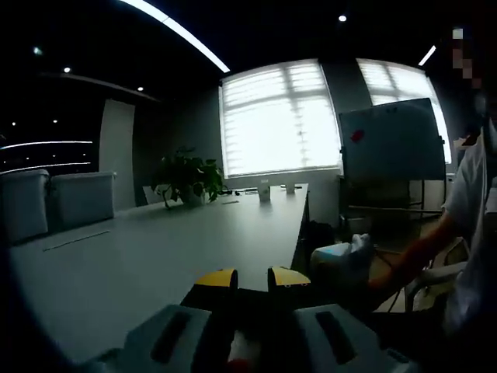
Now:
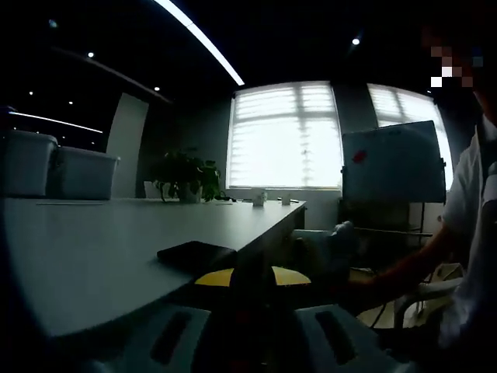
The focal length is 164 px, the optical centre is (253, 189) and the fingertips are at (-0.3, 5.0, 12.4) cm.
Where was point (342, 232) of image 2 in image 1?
[362, 250]
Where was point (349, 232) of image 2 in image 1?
[367, 249]
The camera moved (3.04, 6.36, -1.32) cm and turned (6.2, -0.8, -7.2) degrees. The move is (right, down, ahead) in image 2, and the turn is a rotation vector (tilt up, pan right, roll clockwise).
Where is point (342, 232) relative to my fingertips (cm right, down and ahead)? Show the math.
Same point in image 1: (362, 250)
Lens distortion: too large to triangulate
Depth ≈ 15.7 cm
Right of the camera ≈ 9.8 cm
Down from the camera ≈ 4.8 cm
From the fingertips = (right, down, depth) - fingertips = (9.8, 4.8, 15.7) - (-0.3, 5.0, 12.4) = (10.1, -0.2, 3.3) cm
Is that point where the fingertips would close? no
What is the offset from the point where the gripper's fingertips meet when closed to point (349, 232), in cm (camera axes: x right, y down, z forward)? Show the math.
Same point in image 1: (367, 249)
Lens distortion: too large to triangulate
Depth ≈ 15.6 cm
Right of the camera ≈ 10.6 cm
Down from the camera ≈ 4.9 cm
From the fingertips = (right, down, depth) - fingertips = (10.6, 4.9, 15.6) - (-0.3, 5.0, 12.4) = (10.9, -0.1, 3.2) cm
Is that point where the fingertips would close? no
